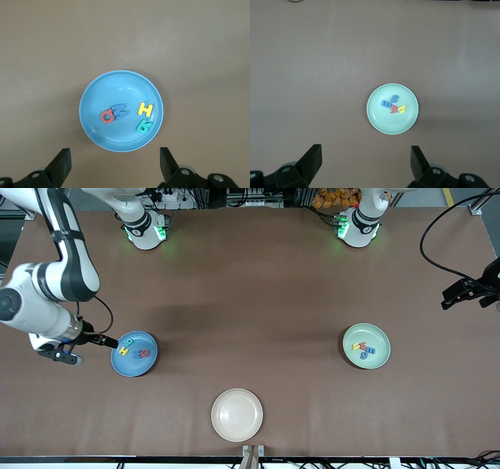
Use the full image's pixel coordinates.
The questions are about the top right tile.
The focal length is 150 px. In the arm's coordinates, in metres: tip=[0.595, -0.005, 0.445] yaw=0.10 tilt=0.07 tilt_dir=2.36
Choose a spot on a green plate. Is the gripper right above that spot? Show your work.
Green plate: at (378, 124)
Going straight down, the gripper lands at: (378, 107)
Gap right in the picture ≈ -0.001 m
Gap up in the picture ≈ -0.070 m
Picture right, in the arm's axes = (cos(yaw), sin(yaw)) = (cos(0.10), sin(0.10)) = (0.995, 0.100)
Picture up, in the arm's axes = (-sin(yaw), cos(yaw)) = (-0.100, 0.995)
Move = gap right × picture right + gap up × picture up = -0.001 × (0.995, 0.100) + (-0.070) × (-0.100, 0.995) = (0.006, -0.070) m
New position = tip + move = (0.595, -0.005) + (0.006, -0.070) = (0.601, -0.075) m
Distance to move = √(0.006² + (-0.070)²) = 0.070 m
Lined up (within 0.02 m)? 0.070 ≥ 0.02, so no
